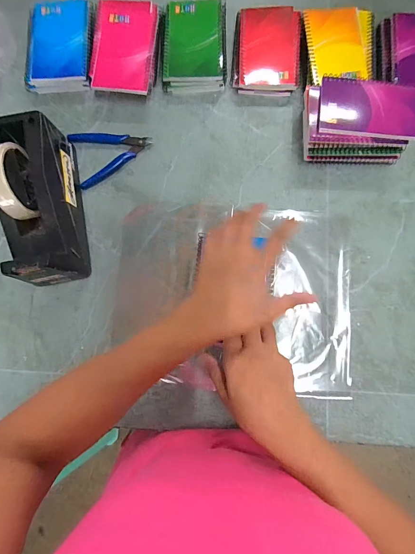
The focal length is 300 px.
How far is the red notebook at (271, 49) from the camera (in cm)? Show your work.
Edge pixels: (267, 6), (267, 91)
Actual span ≈ 13.0 cm
Span in pixels = 91 − 6 = 85 px
Depth = focal length × actual span / span in pixels = 300 × 13.0 / 85 = 45.9 cm
